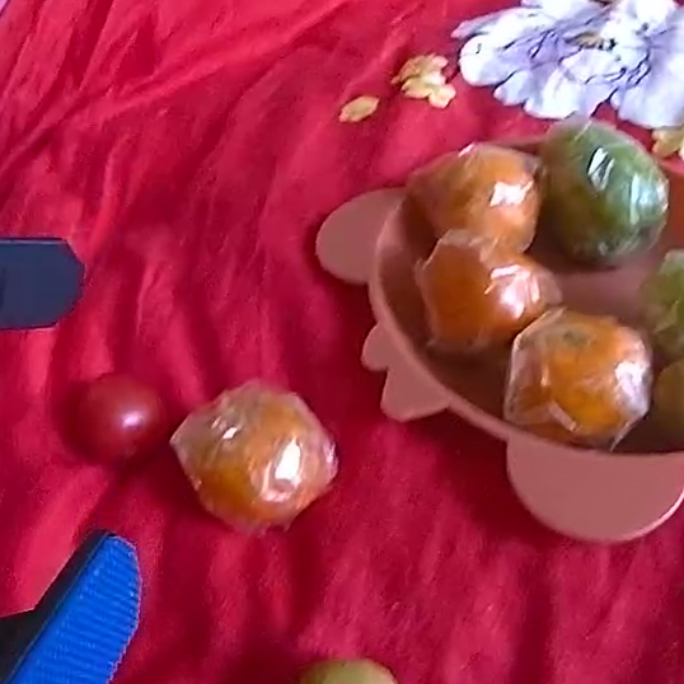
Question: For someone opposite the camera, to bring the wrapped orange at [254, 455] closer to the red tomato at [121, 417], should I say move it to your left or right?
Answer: right

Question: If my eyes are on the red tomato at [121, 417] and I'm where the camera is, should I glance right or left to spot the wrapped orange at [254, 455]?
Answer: right

